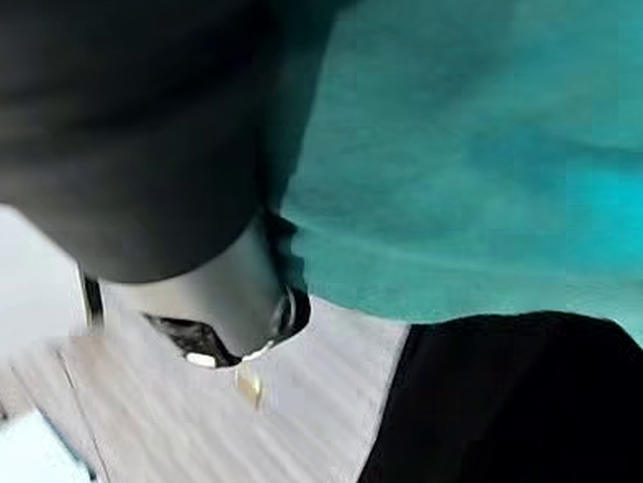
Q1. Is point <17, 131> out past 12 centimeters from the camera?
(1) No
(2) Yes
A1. 1

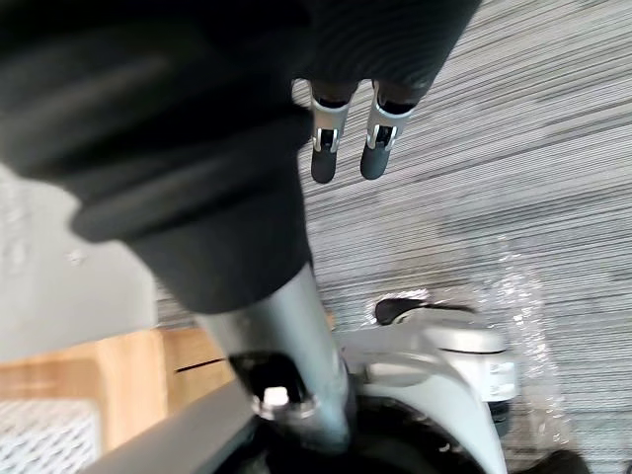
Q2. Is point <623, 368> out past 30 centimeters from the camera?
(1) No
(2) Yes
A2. 2

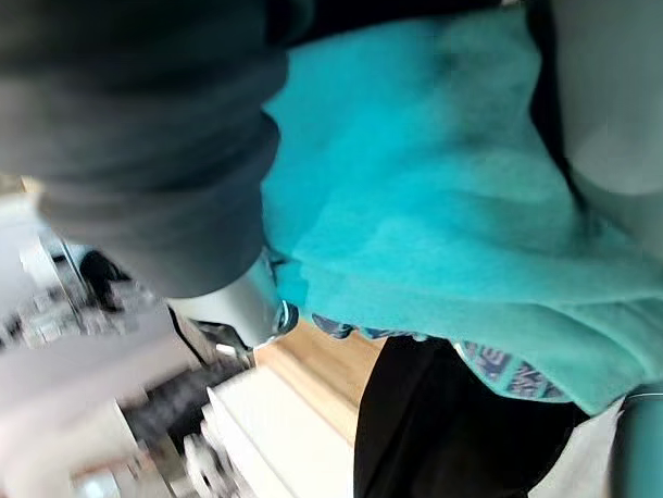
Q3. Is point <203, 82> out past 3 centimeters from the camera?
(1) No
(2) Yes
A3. 2

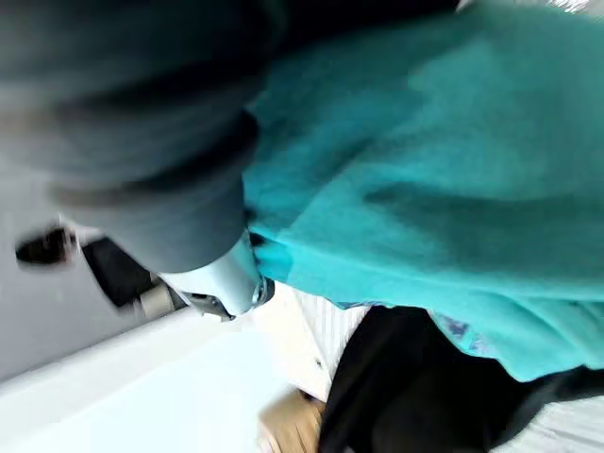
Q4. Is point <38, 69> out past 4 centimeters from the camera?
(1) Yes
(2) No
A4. 1

